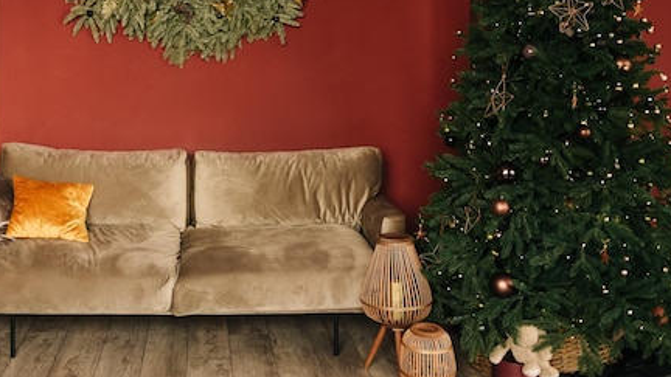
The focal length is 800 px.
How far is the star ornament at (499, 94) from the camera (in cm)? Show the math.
Endpoints: (505, 72), (486, 116)
True span ≈ 19.3 cm
Span in the image = √((505 − 486)² + (116 − 72)²) = 48 px
Distance from the camera = focal length × true span ÷ span in the image = 800 × 19.3 ÷ 48 = 321.7 cm
